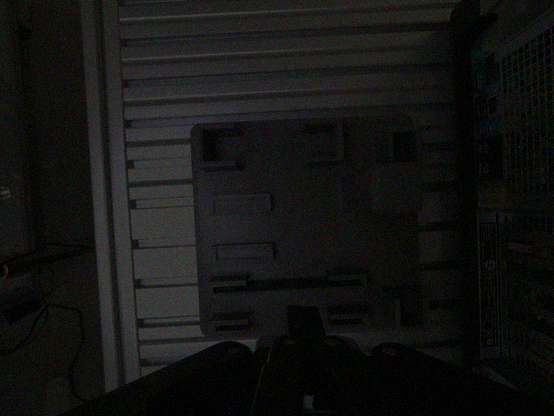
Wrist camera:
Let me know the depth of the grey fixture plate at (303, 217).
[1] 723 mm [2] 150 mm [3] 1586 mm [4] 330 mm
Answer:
[4]
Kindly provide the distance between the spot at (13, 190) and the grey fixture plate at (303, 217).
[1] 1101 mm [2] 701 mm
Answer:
[1]
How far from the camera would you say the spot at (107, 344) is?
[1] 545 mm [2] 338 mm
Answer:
[2]
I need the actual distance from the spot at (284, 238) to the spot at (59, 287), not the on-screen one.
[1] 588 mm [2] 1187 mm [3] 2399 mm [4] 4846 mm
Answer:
[2]
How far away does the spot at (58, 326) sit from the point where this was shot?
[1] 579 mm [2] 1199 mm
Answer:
[2]
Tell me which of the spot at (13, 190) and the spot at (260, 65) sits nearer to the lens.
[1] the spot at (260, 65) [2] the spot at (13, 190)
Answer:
[1]
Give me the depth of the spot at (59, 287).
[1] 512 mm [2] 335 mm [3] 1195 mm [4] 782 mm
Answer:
[3]
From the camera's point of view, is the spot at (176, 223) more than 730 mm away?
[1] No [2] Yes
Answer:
[1]
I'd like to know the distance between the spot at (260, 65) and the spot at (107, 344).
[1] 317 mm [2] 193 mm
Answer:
[1]
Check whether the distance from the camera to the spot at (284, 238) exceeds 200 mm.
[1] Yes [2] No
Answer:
[1]
